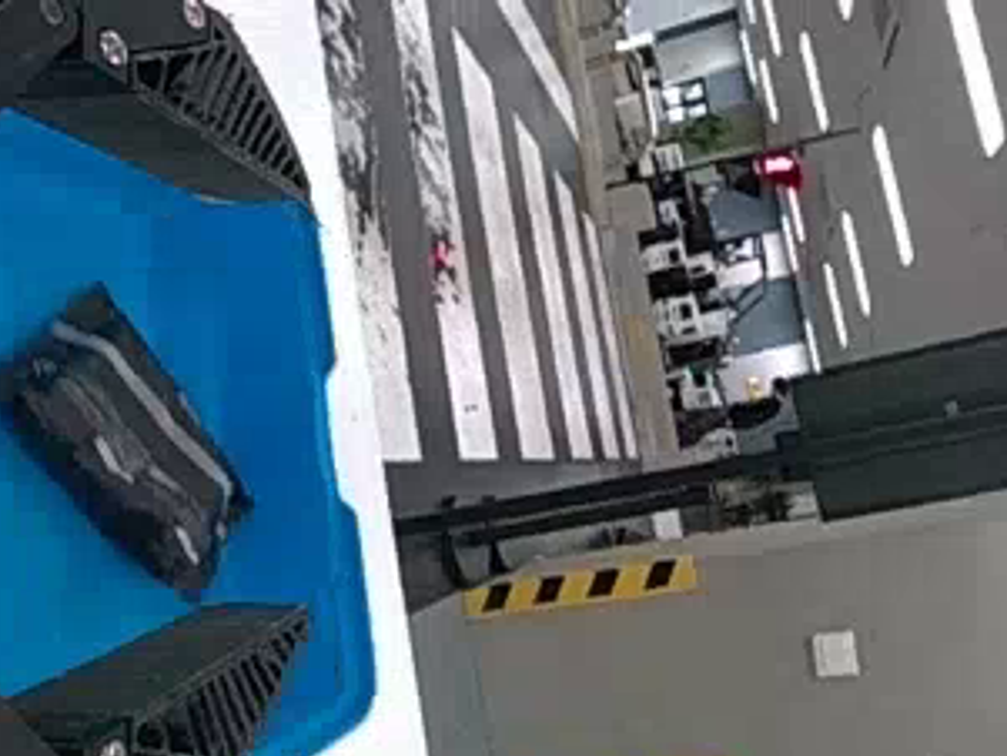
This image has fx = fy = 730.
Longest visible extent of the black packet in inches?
5.4 inches

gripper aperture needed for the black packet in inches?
2.6 inches

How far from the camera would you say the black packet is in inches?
12.3 inches

